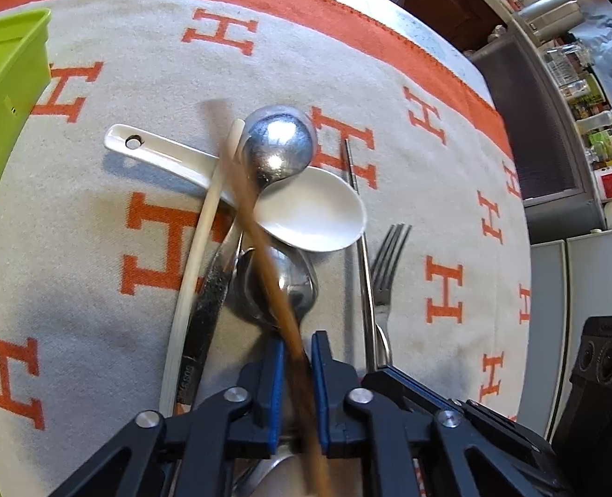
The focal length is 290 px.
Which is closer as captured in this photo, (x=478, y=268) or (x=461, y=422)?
(x=461, y=422)

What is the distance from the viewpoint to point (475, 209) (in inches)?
8.82

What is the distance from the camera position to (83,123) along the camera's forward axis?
0.100m

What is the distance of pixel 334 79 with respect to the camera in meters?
0.174

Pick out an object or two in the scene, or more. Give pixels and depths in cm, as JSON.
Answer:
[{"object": "brown wooden chopstick", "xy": [248, 213], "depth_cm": 11.6}]

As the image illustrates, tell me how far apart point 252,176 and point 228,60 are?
86 mm

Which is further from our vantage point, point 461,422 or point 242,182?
point 242,182

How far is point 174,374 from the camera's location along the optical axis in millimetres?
100

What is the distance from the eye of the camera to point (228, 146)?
11.9 centimetres

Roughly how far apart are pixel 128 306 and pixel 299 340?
0.244 feet

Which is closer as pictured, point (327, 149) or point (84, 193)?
point (84, 193)

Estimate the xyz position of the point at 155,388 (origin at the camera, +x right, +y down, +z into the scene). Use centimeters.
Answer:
(-6.4, 5.9, 9.9)

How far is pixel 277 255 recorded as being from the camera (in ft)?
0.406

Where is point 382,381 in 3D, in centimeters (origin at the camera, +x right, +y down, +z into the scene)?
(3.5, 5.9, 11.6)

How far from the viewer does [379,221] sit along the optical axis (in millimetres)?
167

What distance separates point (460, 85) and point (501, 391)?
1.144 ft

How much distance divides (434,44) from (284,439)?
446mm

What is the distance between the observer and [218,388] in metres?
0.112
